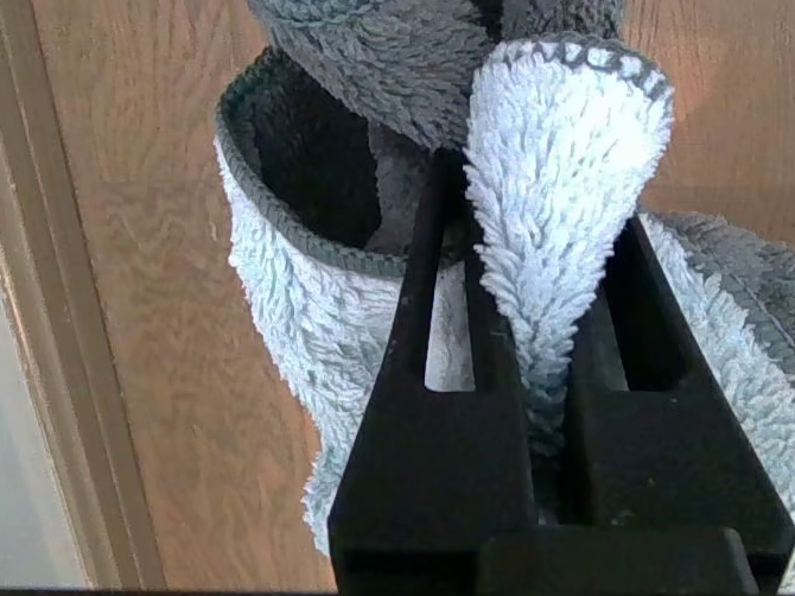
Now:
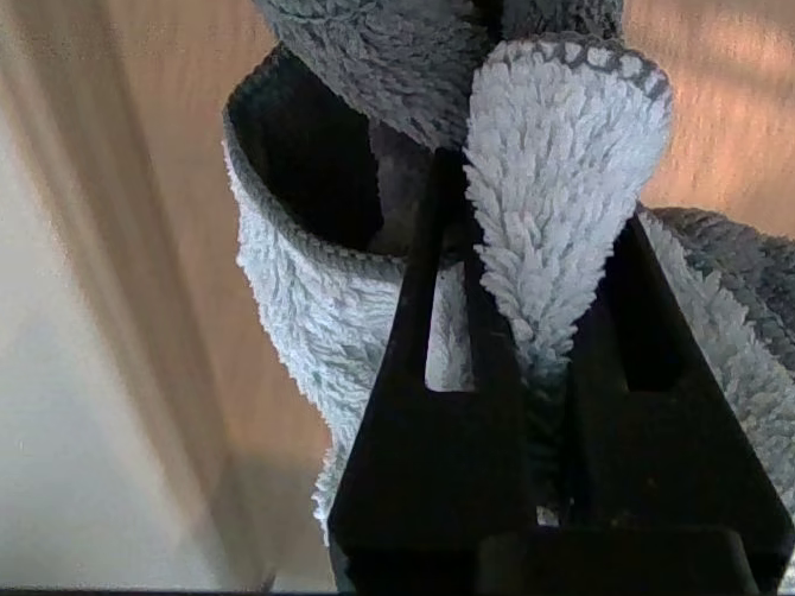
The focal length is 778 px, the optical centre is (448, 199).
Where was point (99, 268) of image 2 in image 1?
[35, 286]
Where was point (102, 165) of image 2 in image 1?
[40, 181]
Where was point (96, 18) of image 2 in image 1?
[37, 48]
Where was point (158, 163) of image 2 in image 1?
[89, 198]
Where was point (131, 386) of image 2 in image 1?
[63, 450]
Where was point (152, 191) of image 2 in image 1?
[83, 233]
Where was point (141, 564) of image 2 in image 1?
out of view
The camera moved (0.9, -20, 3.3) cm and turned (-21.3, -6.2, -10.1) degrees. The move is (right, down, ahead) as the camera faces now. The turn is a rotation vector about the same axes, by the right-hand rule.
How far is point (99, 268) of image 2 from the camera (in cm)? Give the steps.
Same point in image 1: (35, 286)
Lens distortion: small
With the camera's turn undone = (35, 286) rotated by (21.3, 6.2, 10.1) degrees = (139, -72)
Parallax in y = -72 - 268 = -340 px
Pixels from centre = -72 - 199 = -271 px
Depth = (focal length * move down - pixels from centre * move ahead) / parallax = (778 * (-20) - (-271) * 3.3) / (-340) = (-15560 - (-894.3)) / (-340) = -14665.7 / (-340) = 43.1 cm
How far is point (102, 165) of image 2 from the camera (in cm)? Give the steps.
Same point in image 1: (40, 181)
Lens distortion: small
With the camera's turn undone = (40, 181) rotated by (21.3, 6.2, 10.1) degrees = (145, -186)
Parallax in y = -186 - 165 = -351 px
Pixels from centre = -186 - 199 = -385 px
Depth = (focal length * move down - pixels from centre * move ahead) / parallax = (778 * (-20) - (-385) * 3.3) / (-351) = (-15560 - (-1270.5)) / (-351) = -14289.5 / (-351) = 40.7 cm
